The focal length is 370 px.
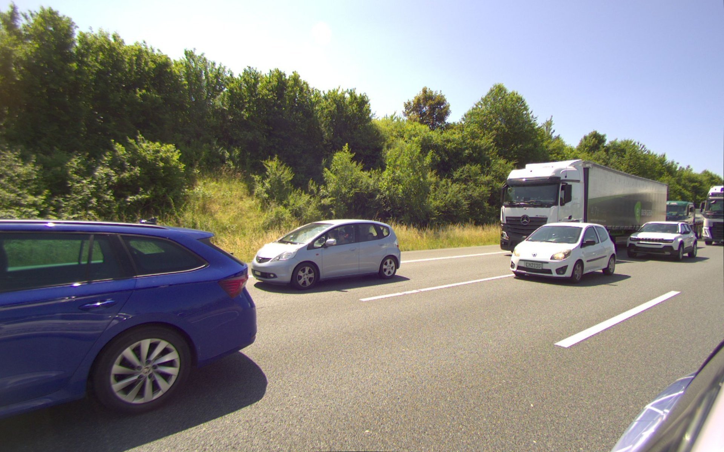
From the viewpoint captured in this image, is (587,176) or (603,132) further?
(603,132)

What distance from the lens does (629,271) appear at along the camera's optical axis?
11.3m

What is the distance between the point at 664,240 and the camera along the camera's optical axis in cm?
1474

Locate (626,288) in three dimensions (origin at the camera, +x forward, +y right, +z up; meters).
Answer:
(8.44, 6.07, -1.45)

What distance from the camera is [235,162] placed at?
2306cm

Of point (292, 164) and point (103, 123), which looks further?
point (292, 164)

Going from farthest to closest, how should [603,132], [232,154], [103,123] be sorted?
[603,132] → [232,154] → [103,123]

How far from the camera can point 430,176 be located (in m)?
28.2

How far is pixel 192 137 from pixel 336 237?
1773cm

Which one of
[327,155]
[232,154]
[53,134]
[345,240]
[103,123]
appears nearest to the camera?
[345,240]

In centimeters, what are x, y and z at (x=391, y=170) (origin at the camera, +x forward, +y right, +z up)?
(2371, 215, 310)

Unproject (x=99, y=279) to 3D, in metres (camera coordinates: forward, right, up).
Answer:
(2.85, -1.96, -0.42)

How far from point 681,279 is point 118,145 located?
66.6 feet

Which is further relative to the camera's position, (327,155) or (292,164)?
(327,155)

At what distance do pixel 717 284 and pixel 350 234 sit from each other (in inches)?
359

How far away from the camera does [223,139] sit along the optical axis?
25213mm

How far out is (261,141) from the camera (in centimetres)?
2456

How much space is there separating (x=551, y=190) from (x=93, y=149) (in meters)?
22.0

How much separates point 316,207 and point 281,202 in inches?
75.6

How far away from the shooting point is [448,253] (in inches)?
632

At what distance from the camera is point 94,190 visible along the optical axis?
15.0m

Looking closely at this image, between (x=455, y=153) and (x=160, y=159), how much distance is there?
2340 centimetres

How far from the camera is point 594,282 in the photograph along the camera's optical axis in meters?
9.22
